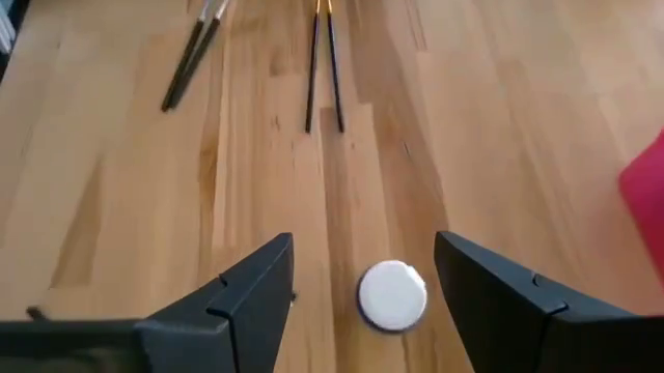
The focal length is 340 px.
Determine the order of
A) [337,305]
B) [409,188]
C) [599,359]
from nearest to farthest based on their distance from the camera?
[599,359], [337,305], [409,188]

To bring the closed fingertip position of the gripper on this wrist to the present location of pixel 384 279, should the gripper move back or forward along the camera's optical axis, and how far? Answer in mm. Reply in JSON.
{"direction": "forward", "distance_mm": 29}

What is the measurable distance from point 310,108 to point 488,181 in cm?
15.3

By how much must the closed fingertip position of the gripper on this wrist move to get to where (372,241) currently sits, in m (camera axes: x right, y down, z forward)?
(0.014, 0.022, 0.133)

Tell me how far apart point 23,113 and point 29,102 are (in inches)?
0.50

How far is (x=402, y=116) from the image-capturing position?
27.7 cm

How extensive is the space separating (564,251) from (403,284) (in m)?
0.157

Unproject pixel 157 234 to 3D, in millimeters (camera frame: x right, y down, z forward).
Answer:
(-140, 38, 258)

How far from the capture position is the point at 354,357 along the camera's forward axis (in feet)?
0.709

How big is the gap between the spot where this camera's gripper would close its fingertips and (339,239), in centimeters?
13.7

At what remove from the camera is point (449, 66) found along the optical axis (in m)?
0.291

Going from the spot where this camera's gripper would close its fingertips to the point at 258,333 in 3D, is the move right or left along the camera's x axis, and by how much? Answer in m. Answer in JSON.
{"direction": "left", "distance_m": 0.027}

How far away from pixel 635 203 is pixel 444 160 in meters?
0.129

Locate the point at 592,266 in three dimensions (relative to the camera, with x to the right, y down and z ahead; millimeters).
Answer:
(170, 54, 223)

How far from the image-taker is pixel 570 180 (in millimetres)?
245

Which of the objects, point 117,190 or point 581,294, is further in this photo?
point 117,190

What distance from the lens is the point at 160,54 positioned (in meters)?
0.326

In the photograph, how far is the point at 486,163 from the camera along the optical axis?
0.256 metres

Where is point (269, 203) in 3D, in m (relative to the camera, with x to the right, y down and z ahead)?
(-0.054, 0.014, 0.260)

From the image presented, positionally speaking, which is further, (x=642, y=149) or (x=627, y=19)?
(x=627, y=19)

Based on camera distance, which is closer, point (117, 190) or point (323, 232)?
point (323, 232)

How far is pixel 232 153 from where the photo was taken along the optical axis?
278 millimetres

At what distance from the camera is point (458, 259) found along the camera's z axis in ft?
0.287

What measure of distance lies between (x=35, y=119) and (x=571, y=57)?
48.3cm

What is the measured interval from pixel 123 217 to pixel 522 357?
0.948 feet

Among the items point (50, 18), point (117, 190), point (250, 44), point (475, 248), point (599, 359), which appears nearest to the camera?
point (599, 359)

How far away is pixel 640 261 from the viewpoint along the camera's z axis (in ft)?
0.725
